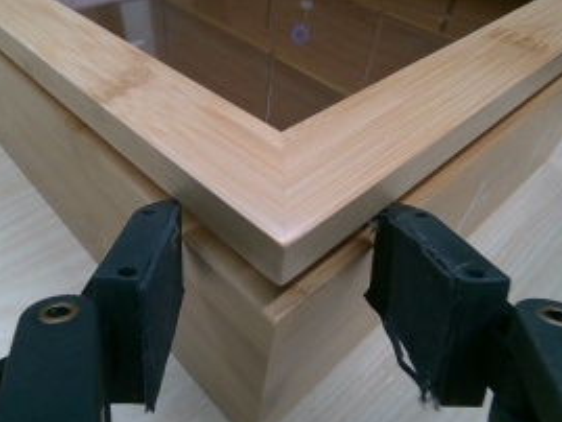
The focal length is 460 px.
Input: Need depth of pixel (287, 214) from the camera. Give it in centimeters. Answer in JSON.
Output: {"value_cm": 7.9}
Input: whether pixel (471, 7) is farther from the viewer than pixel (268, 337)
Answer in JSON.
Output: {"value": true}
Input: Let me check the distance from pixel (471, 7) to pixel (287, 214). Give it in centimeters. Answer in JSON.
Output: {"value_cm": 22.0}
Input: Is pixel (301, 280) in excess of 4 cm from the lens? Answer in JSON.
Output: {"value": true}
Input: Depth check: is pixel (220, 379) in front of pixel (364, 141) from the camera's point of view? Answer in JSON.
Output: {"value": false}
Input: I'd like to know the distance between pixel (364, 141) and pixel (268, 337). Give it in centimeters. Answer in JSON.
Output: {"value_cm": 4.4}
